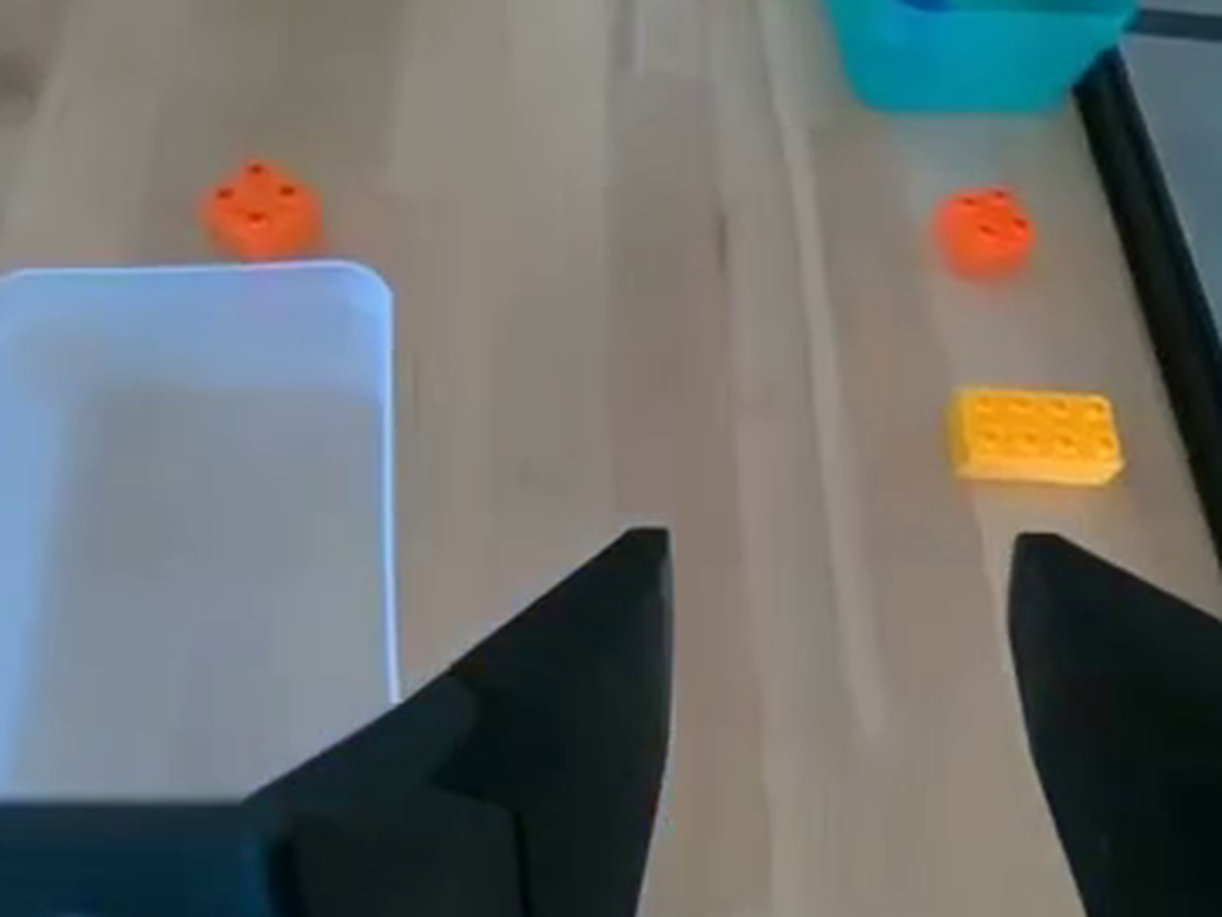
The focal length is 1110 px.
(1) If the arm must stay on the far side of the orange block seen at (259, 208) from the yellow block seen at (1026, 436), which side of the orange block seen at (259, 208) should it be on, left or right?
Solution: left
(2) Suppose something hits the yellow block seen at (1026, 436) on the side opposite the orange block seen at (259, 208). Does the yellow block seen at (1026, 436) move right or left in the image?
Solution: left
